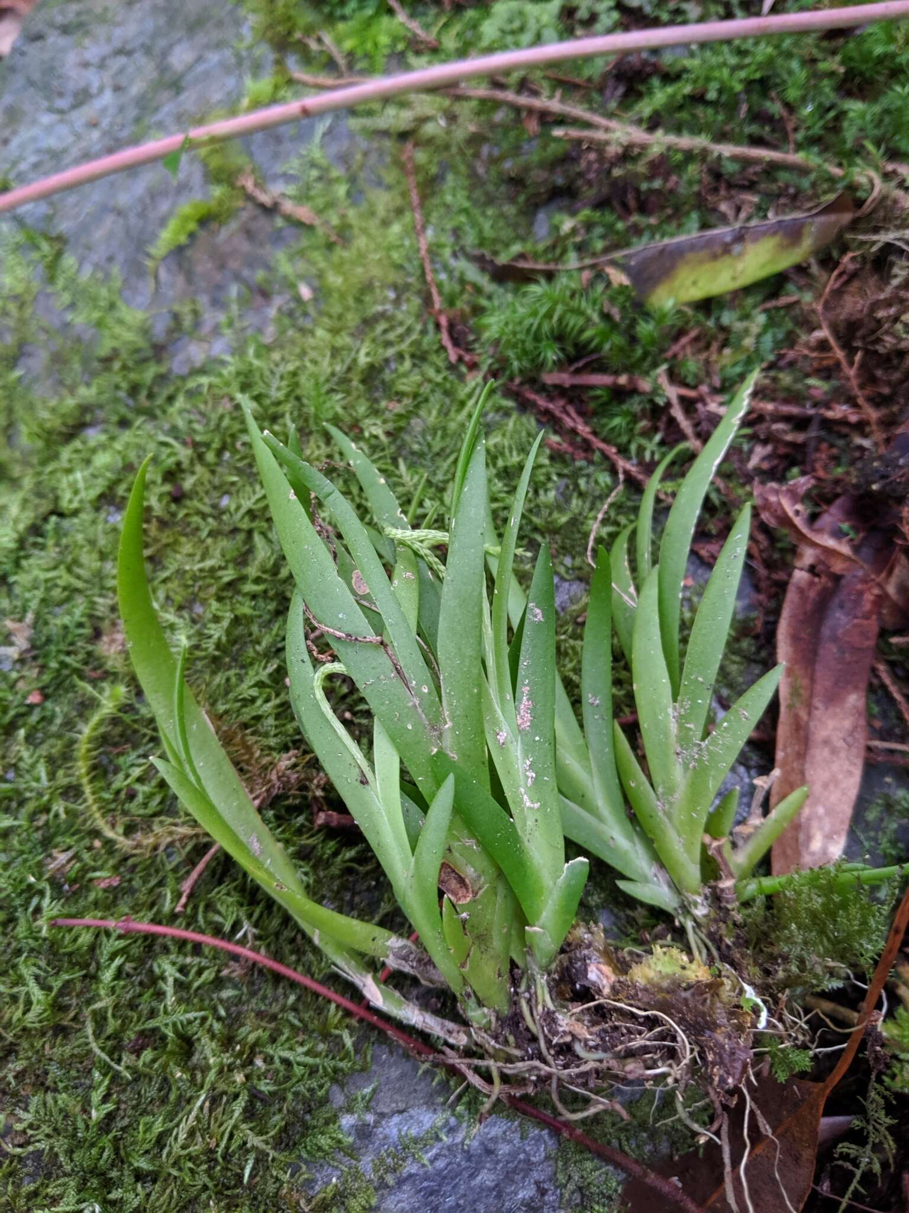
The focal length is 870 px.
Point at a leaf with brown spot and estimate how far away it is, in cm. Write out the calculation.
Pixel: (729, 255)
Opposite edges: (633, 282), (851, 221)
Apparent span = sqrt((851 - 633)**2 + (282 - 221)**2) = 226 px
Physical span ~ 5.2 cm
Depth = focal length * physical span / apparent span = 870 * 5.2 / 226 = 20.0 cm
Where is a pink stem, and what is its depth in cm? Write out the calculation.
Pixel: (247, 955)
Opposite edges: (55, 918), (433, 1053)
Apparent span = sqrt((433 - 55)**2 + (1053 - 918)**2) = 401 px
Physical span ~ 7.0 cm
Depth = focal length * physical span / apparent span = 870 * 7.0 / 401 = 15.2 cm
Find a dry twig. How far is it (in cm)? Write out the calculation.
Pixel: (428, 267)
Opposite edges: (406, 143), (455, 364)
Apparent span = sqrt((455 - 406)**2 + (364 - 143)**2) = 226 px
Physical span ~ 5.3 cm
Depth = focal length * physical span / apparent span = 870 * 5.3 / 226 = 20.4 cm
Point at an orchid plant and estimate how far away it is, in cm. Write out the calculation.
Pixel: (482, 721)
Opposite edges: (118, 581), (881, 878)
Apparent span = sqrt((881 - 118)**2 + (878 - 581)**2) = 819 px
Physical span ~ 13.5 cm
Depth = focal length * physical span / apparent span = 870 * 13.5 / 819 = 14.3 cm
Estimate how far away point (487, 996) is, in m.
0.142
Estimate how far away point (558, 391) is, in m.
0.201
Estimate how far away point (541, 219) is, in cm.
21.6
